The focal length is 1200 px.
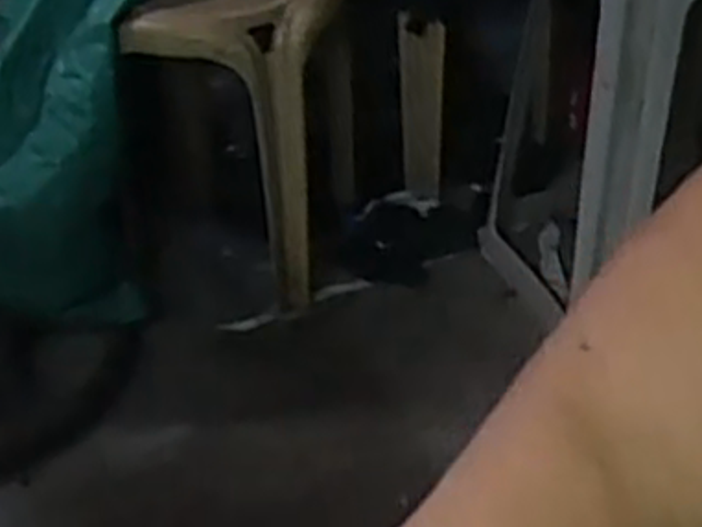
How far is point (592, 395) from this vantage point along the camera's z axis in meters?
0.307

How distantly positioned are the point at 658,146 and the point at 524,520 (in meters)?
1.155

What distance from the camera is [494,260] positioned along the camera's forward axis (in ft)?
5.517

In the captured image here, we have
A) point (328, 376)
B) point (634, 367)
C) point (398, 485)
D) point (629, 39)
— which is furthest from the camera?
point (328, 376)

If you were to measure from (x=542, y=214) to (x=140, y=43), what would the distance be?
64.1 cm

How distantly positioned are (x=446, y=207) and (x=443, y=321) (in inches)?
10.97

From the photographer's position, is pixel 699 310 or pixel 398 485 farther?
pixel 398 485

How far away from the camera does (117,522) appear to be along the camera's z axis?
1.408 m

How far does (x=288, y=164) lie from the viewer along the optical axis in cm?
154.8

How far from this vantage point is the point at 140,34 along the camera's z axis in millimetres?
1456

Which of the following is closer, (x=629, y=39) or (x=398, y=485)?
(x=629, y=39)

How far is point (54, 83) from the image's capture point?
1.457 meters

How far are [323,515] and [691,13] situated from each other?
0.712 meters

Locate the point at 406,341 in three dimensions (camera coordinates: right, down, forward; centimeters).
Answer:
(7.4, 10.4, 160.3)

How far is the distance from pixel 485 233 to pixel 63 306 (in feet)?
1.944

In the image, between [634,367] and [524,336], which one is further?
[524,336]

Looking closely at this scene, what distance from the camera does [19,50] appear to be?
1453 millimetres

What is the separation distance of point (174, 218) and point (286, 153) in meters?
0.234

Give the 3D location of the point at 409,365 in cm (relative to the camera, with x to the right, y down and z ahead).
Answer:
(7.7, 13.3, 157.2)

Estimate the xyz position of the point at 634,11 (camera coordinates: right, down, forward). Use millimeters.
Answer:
(304, -270, 1269)

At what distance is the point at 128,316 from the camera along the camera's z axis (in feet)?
5.337

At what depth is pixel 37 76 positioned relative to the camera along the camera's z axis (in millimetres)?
1459

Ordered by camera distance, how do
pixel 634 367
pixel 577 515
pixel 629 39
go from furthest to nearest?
pixel 629 39 > pixel 634 367 > pixel 577 515
